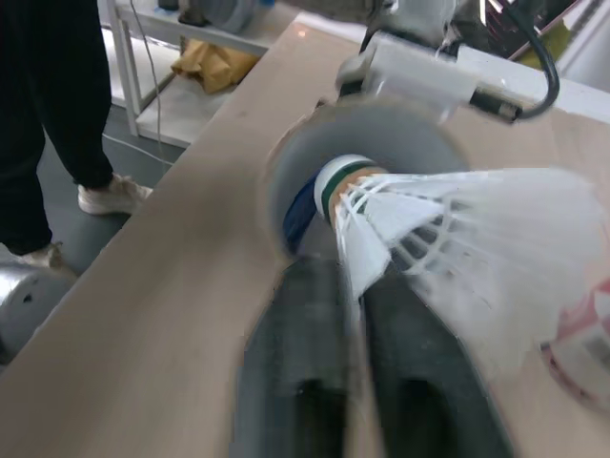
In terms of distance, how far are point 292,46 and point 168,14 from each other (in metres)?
0.78

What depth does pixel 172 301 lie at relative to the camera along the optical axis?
0.21m

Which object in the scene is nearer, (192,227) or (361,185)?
(361,185)

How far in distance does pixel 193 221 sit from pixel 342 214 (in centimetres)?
17.0

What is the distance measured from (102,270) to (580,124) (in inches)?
22.49

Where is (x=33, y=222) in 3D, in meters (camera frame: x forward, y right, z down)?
(0.852, -0.639, -0.018)

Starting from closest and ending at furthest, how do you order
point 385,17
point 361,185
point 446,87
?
1. point 361,185
2. point 446,87
3. point 385,17

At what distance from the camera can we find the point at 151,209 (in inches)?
9.95

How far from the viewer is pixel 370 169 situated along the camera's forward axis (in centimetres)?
11.7

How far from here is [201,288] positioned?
0.22 m

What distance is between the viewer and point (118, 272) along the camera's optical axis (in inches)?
8.63

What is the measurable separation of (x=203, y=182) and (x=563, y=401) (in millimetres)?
282

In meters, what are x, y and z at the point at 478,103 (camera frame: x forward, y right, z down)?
(0.170, 0.079, -0.059)

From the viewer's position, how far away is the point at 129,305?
0.683 ft

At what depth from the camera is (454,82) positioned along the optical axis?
6.45 inches

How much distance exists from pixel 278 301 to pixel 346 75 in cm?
15.8

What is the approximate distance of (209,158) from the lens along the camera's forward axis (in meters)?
0.30

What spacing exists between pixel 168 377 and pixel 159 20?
109.6 centimetres

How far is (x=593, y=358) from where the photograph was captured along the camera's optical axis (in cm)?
23.1

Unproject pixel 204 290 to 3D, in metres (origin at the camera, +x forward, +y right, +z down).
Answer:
(0.223, -0.062, 0.036)

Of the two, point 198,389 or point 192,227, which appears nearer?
point 198,389

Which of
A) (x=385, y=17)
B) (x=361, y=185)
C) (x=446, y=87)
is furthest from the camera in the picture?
(x=385, y=17)

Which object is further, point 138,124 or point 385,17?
point 138,124
